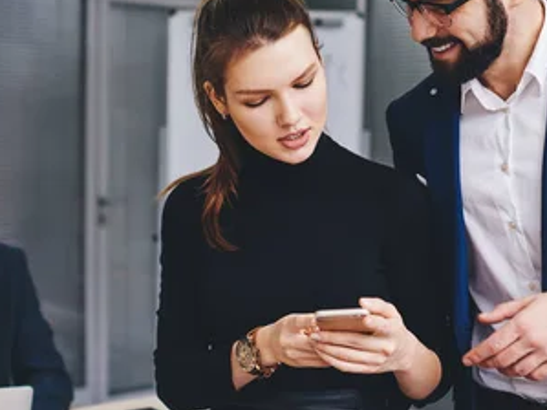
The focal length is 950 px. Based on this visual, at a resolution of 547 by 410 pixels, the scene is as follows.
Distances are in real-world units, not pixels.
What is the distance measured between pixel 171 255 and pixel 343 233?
31 centimetres

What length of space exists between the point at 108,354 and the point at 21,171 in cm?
132

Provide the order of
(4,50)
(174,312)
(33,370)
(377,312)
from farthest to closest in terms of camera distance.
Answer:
(4,50) > (33,370) > (174,312) > (377,312)

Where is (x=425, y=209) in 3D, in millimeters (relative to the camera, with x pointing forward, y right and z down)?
(1637, 259, 8)

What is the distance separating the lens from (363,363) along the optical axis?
4.66 feet

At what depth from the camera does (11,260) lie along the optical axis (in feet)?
9.70

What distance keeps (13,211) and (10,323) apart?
2.75m

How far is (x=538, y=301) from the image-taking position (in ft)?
4.86

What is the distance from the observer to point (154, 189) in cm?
628

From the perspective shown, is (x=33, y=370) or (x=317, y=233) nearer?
(x=317, y=233)

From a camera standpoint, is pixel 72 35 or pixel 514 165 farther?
pixel 72 35

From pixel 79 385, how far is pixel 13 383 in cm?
300

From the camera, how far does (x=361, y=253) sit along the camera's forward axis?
1.58m

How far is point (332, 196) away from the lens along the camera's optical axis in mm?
1604

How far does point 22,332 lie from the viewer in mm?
2896

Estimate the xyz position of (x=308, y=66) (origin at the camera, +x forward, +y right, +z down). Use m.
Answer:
(1.54, 0.06, -0.22)

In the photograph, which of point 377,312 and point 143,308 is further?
point 143,308

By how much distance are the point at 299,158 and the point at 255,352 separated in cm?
32

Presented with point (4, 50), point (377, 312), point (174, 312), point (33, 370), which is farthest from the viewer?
point (4, 50)

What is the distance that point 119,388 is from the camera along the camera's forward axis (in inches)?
241

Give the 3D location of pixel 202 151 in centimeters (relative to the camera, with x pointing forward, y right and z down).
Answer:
(549, -41, -31)

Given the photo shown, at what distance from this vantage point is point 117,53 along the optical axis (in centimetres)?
597

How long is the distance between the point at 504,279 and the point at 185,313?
573 millimetres
